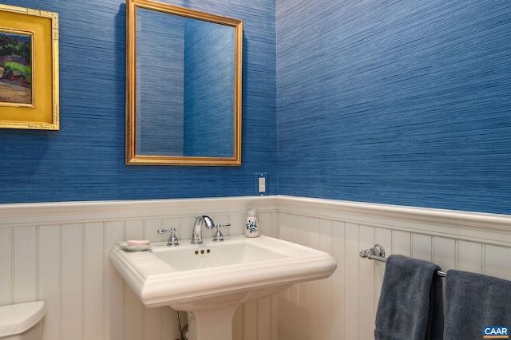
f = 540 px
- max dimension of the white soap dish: 0.12m
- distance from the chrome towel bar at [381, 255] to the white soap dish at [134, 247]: 0.87m
